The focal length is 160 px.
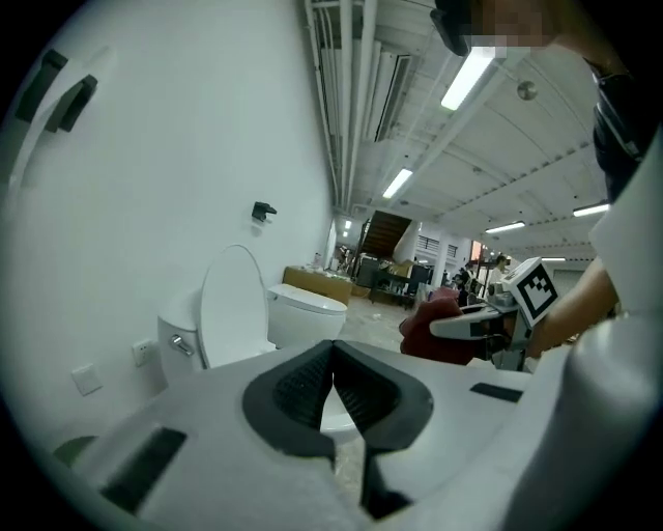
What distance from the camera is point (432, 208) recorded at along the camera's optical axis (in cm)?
374.1

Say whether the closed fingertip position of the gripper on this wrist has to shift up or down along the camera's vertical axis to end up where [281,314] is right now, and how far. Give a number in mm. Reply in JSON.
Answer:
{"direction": "down", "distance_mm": 353}

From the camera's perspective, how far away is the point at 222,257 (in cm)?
39.2

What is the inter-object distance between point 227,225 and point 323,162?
2203 millimetres

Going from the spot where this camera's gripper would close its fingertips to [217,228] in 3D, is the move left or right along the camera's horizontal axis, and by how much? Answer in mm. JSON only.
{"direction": "left", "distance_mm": 583}

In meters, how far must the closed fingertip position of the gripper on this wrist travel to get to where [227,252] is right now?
0.449

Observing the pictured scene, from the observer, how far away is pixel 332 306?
130.3cm

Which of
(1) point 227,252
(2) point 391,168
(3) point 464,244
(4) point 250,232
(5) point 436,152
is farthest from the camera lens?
(3) point 464,244

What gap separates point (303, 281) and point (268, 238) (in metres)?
0.732

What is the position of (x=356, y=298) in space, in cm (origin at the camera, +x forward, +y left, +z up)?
(415.6, -69.2, -90.5)

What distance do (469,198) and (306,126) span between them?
142.36 inches

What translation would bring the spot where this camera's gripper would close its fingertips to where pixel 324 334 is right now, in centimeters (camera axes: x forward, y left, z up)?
(111.8, 6.2, -52.2)

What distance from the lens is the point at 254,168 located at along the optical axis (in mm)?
817

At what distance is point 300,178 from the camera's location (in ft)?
5.266

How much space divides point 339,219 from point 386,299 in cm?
295.5

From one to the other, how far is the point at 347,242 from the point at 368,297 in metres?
1.923

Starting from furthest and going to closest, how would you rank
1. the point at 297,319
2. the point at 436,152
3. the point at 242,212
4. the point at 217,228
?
1. the point at 436,152
2. the point at 297,319
3. the point at 242,212
4. the point at 217,228

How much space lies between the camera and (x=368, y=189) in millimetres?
3829

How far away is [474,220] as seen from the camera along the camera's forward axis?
3.399 meters

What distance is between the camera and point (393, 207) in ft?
13.916

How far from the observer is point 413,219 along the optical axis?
4181 millimetres

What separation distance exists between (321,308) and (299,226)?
48.42 inches

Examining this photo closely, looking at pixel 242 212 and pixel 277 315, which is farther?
pixel 277 315

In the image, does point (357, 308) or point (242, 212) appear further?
point (357, 308)

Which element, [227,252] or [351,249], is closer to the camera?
[227,252]

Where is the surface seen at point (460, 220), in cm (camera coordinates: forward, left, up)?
(368.6, -372.9, 128.5)

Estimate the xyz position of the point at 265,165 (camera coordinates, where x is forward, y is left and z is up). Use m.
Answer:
(0.916, 0.445, 0.676)
